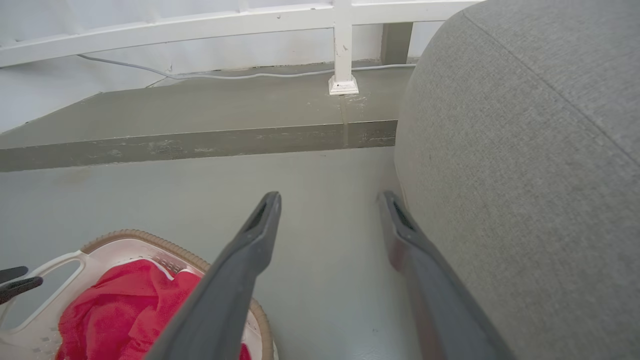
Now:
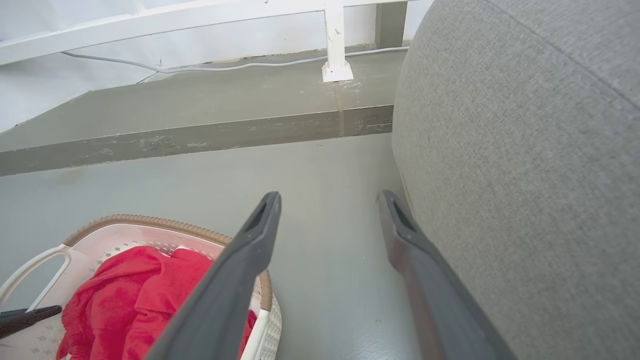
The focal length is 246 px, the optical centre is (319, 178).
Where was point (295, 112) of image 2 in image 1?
[301, 123]
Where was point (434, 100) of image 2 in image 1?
[436, 122]
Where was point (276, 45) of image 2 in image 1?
[284, 56]
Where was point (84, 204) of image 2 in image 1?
[90, 203]
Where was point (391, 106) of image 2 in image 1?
[394, 121]
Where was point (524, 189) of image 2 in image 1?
[515, 211]
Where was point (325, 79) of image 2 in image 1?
[331, 92]
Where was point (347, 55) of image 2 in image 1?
[353, 69]
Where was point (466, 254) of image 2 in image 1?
[462, 268]
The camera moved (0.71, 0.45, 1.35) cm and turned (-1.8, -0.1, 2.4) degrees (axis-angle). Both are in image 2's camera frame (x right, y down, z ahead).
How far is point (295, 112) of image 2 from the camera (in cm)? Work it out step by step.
In image 1: (301, 123)
Lens distortion: small
Without the rotation = (301, 123) rotated by (1.8, 0.1, -2.4) degrees = (299, 116)
Parallax in x = 299 − 295 = 4 px, too small to triangulate
Estimated depth ≈ 52.3 cm
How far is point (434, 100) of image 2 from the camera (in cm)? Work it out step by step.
In image 1: (436, 122)
Lens distortion: small
Without the rotation = (436, 122) rotated by (1.8, 0.1, -2.4) degrees = (435, 109)
Parallax in y = 109 − 100 = 9 px, too small to triangulate
Estimated depth ≈ 21.9 cm
